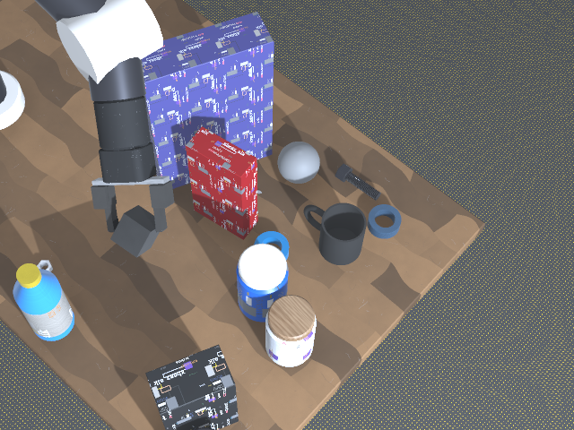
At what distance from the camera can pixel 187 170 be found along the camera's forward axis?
4.547ft

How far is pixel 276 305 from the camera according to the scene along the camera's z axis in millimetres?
1200

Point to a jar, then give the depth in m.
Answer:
(290, 331), 1.183 m

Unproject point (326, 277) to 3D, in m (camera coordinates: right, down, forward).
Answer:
(0.060, 0.094, 1.346)

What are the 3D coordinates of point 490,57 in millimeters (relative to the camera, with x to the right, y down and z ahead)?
(614, -475, 2690)

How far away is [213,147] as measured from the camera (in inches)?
48.53

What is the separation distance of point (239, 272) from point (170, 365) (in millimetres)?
171

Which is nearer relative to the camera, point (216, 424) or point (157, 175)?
point (216, 424)

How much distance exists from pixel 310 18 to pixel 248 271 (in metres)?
1.690

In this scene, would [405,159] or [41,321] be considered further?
[405,159]

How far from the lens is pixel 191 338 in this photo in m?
1.293

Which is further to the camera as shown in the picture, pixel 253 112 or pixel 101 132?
pixel 253 112

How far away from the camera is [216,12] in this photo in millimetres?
2750

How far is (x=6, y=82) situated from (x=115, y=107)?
551 millimetres

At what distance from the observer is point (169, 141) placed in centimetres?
129.8

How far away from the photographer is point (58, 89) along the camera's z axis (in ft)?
4.933

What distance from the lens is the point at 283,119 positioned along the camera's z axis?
1.484 meters

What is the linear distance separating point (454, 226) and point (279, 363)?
35.8 cm
